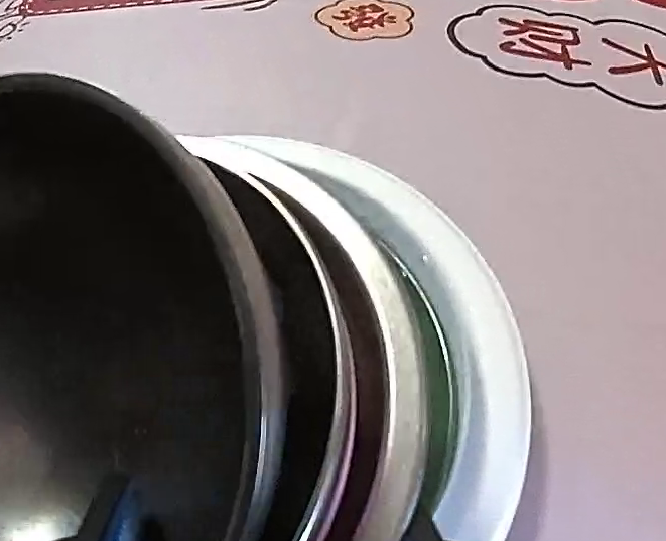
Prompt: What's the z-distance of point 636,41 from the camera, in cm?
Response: 31.7cm.

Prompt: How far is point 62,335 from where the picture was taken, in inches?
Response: 5.1in.

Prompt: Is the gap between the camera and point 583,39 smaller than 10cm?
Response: No.

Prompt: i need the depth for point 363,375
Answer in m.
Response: 0.106m.

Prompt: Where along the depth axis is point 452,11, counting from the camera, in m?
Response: 0.336m.

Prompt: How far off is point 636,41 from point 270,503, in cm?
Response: 34.2cm.

